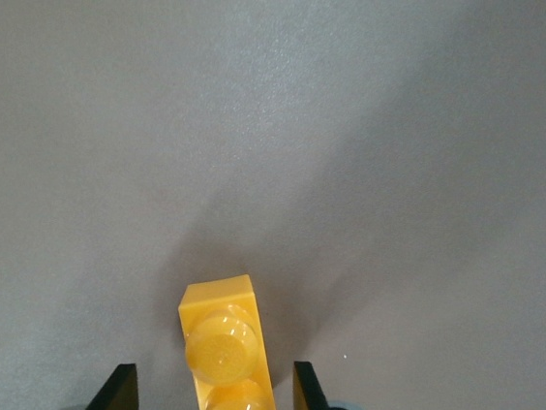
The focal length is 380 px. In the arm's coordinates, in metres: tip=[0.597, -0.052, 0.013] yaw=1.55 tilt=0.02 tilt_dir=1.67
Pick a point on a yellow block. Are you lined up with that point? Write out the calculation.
Yellow block: pixel (225, 379)
Spot straight below the gripper: (215, 378)
Offset right in the picture ≈ 0.005 m
Offset up in the picture ≈ 0.011 m
Picture right, in the arm's axes = (cos(yaw), sin(yaw)) = (cos(1.55), sin(1.55)) = (0.021, 1.000)
Picture up, in the arm's axes = (-sin(yaw), cos(yaw)) = (-1.000, 0.021)
Move = offset right * picture right + offset up * picture up = 0.005 * (0.021, 1.000) + 0.011 * (-1.000, 0.021) = (-0.011, 0.005) m
Goal = tip + move = (0.597, -0.052) + (-0.011, 0.005) = (0.586, -0.047) m
Distance to move = sqrt((-0.011)^2 + 0.005^2) = 0.012 m
Lined up (within 0.02 m)? 0.012 < 0.02, so yes
